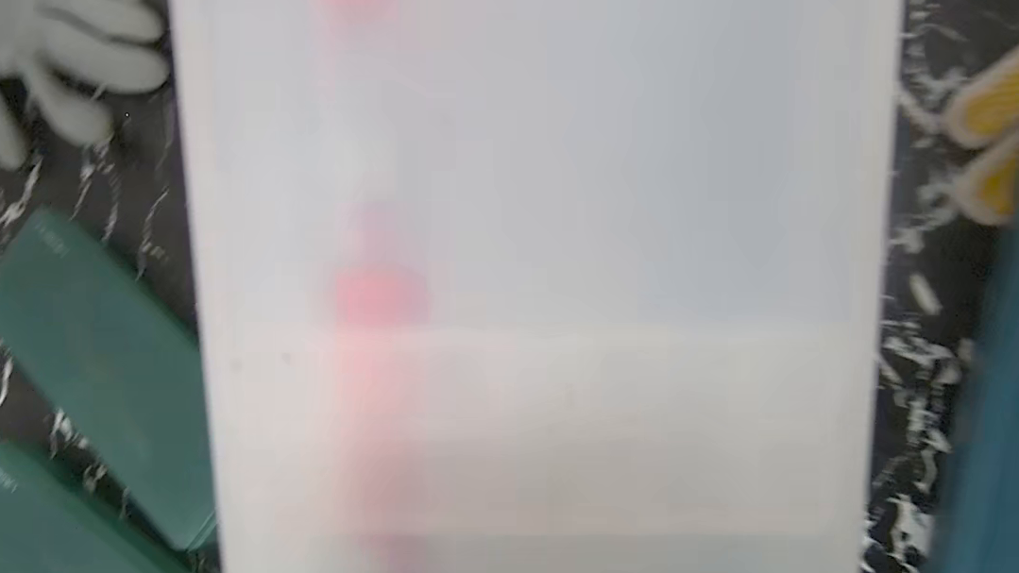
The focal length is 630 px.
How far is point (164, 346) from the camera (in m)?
0.326
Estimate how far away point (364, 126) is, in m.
0.066
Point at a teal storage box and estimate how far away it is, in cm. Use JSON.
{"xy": [108, 353], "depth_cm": 33.3}
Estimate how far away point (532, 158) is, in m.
0.065
